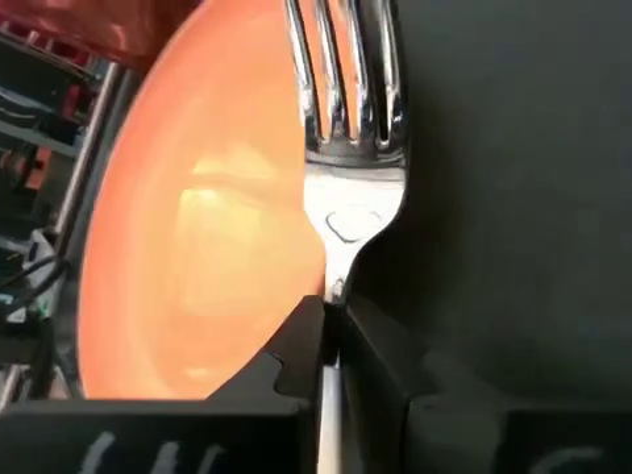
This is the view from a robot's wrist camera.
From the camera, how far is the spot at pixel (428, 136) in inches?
5.7

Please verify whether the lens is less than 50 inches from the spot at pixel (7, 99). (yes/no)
No.

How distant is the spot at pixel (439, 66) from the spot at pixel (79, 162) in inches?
15.6

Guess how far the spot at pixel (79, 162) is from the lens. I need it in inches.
16.6

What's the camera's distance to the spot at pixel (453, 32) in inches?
5.8

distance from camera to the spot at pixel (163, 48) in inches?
10.9

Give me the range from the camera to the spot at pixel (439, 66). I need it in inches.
5.9

